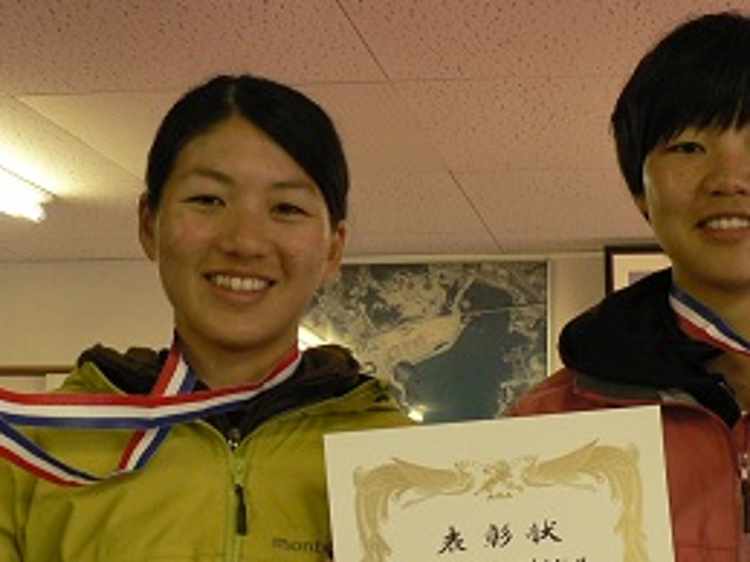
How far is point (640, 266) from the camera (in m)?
4.738
